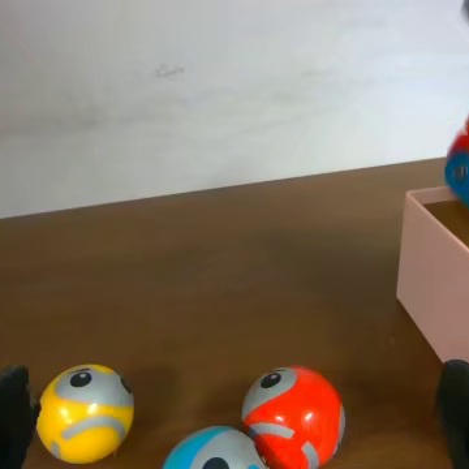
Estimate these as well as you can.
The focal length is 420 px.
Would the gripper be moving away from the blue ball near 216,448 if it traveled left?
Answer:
Nope.
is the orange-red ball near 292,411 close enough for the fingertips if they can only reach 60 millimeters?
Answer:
Nope.
